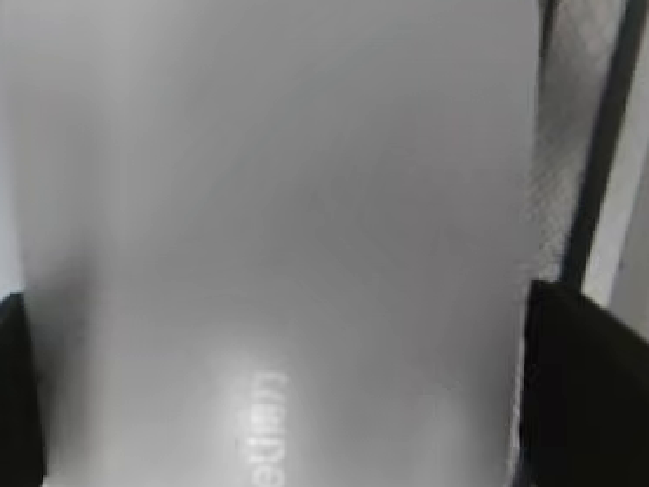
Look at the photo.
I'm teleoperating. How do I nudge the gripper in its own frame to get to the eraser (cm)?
left 0.1 cm, then up 2.2 cm, then back 1.2 cm
